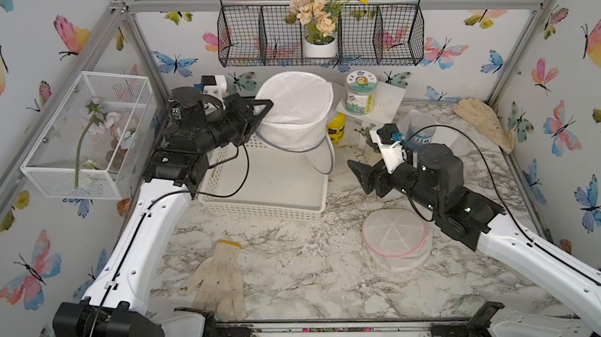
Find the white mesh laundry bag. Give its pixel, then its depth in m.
(400, 240), 0.847 m
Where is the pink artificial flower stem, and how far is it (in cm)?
(93, 117), 75.8 cm
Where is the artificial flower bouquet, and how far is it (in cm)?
(318, 16), 82.5 cm
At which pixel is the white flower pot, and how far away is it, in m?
(328, 50), 0.929 m
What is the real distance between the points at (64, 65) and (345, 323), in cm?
87.9
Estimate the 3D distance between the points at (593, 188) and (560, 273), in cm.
50.1
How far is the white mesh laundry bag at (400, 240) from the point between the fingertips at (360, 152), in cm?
27.4
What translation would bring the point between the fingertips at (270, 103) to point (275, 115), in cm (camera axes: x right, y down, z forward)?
1.1, 2.6, -1.0
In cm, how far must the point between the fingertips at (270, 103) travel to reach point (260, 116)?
5.7
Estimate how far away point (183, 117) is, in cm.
52.3
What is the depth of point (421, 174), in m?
0.57
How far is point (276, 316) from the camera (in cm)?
79.5
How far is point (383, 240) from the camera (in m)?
0.86
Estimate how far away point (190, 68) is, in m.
1.16
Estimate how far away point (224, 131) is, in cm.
61.7
